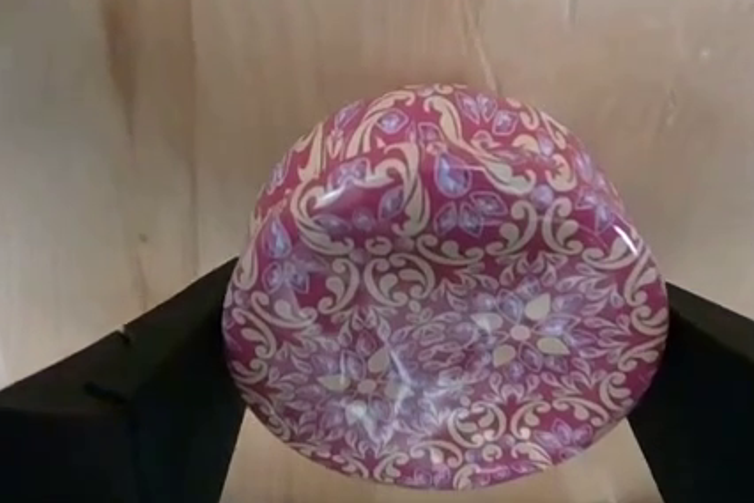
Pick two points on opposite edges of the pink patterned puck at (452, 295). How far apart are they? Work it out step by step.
Real size ≈ 5.9 cm
Opposite edges: (252, 228), (656, 363)
Apparent size = √((656 - 252)² + (363 - 228)²) = 426 px
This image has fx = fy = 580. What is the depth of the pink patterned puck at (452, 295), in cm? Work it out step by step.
Depth = focal length × real size / apparent size = 580 × 5.9 / 426 = 8.0 cm
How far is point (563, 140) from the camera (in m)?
0.078
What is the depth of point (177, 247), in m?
0.120
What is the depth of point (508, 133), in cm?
7.4
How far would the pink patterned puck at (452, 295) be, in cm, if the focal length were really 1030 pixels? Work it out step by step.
Depth = focal length × real size / apparent size = 1030 × 5.9 / 426 = 14.3 cm
